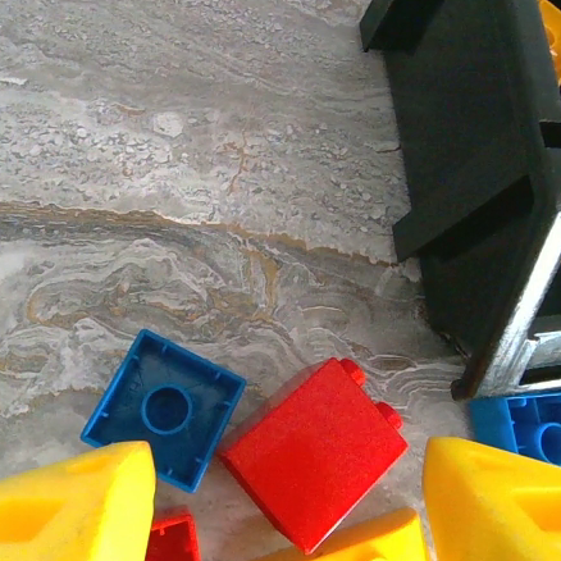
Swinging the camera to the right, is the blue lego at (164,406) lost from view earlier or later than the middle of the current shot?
Earlier.
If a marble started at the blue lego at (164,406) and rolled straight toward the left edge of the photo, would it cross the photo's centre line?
No.
